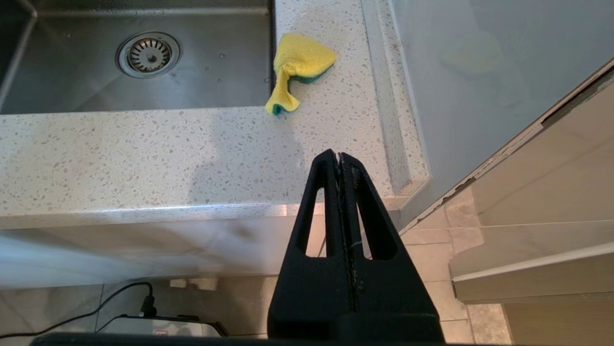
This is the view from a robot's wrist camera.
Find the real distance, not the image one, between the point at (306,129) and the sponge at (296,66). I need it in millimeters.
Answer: 64 millimeters
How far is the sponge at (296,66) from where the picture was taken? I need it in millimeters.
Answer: 318 millimeters
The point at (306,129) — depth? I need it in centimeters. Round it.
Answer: 31 centimeters
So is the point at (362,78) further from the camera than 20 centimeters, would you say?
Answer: yes
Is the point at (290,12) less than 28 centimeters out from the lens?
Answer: no
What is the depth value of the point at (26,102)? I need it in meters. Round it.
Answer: 0.56 meters
